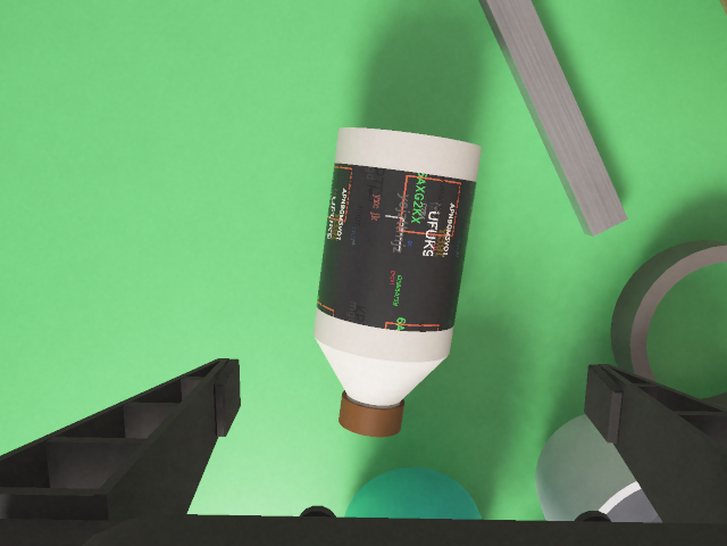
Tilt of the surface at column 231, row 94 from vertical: 90°
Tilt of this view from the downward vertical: 8°
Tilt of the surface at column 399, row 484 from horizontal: 88°
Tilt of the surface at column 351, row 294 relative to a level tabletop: 32°
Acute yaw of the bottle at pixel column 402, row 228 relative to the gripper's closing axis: 83°
